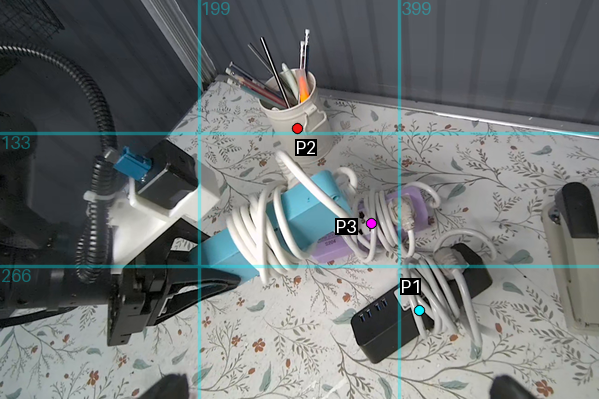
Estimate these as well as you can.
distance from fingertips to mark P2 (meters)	0.428
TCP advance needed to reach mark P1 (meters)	0.180
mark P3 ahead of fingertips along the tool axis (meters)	0.272
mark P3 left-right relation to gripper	right
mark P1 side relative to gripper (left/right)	right
